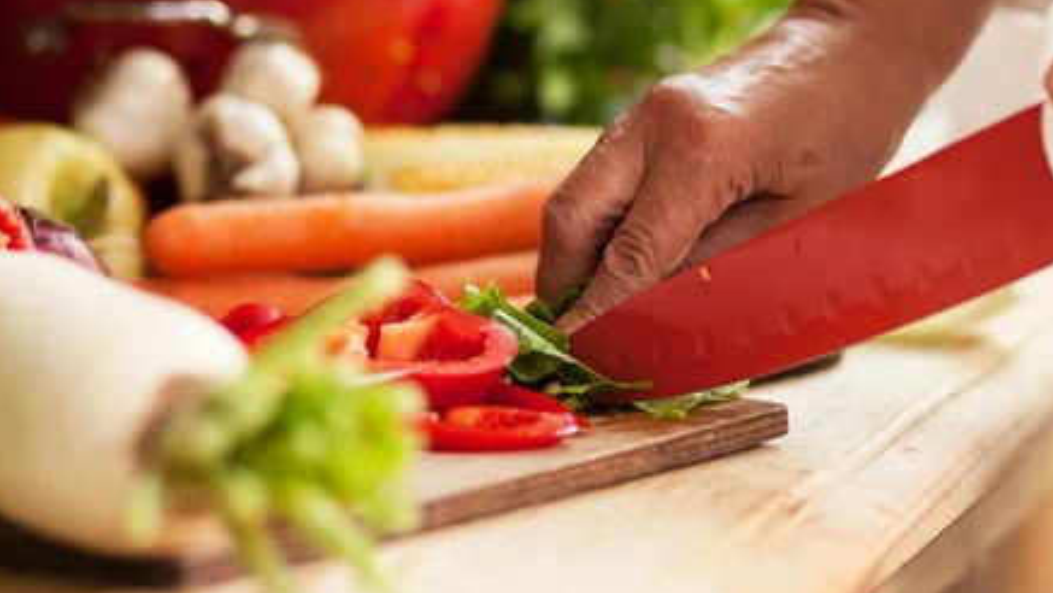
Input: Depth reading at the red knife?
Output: 0.99 metres.
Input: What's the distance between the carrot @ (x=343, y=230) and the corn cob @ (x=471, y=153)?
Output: 0.10 metres.
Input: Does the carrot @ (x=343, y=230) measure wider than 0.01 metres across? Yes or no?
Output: Yes.
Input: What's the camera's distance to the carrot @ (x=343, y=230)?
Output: 1.21 metres.
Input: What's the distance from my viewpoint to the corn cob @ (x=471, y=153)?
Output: 1.30 metres.
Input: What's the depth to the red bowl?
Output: 1.29 metres.
